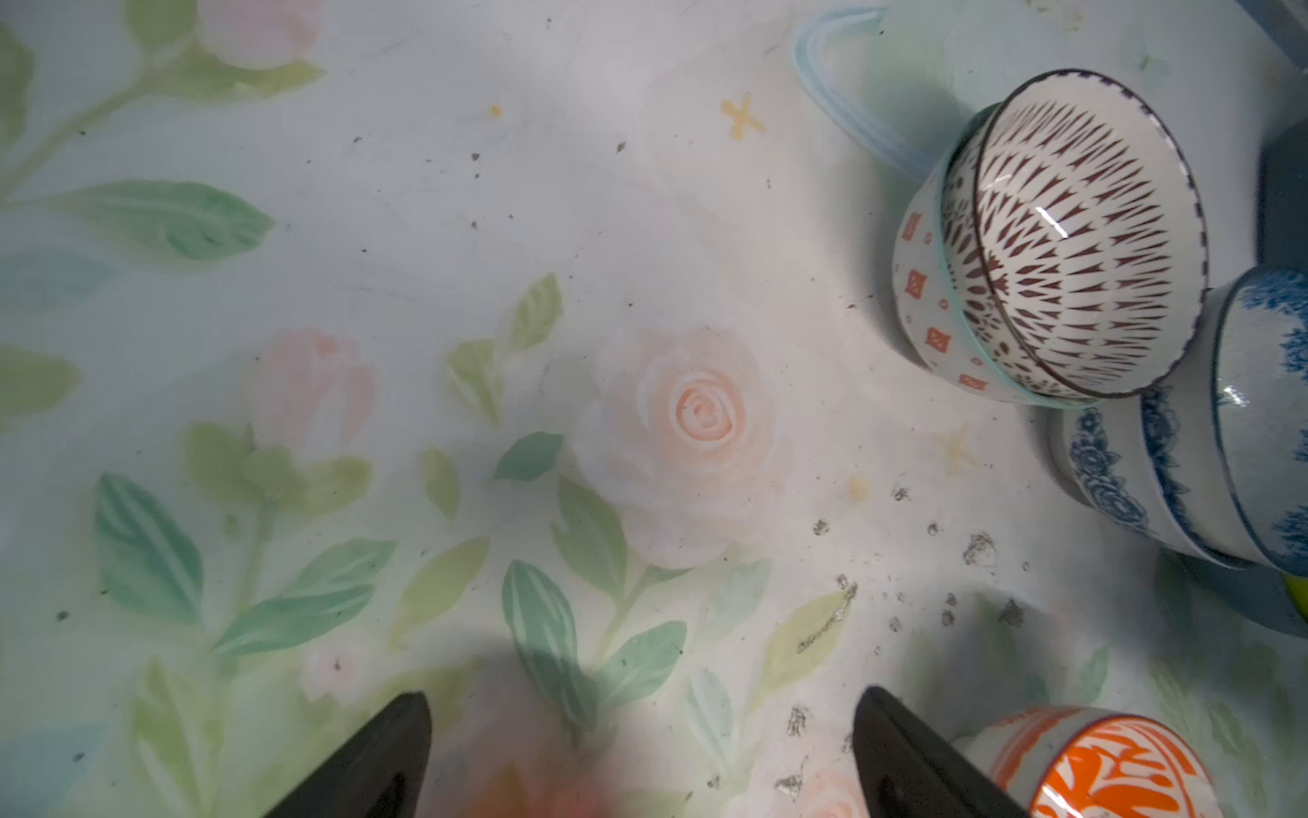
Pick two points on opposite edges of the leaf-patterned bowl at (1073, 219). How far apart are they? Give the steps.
Real size ~ 11.4 cm
Edge pixels: (1025, 85), (1128, 395)
Apparent size = sqrt((1128 - 1025)**2 + (395 - 85)**2) = 327 px
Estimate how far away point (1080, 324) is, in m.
0.205
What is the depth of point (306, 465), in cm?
15.5
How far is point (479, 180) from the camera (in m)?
0.179
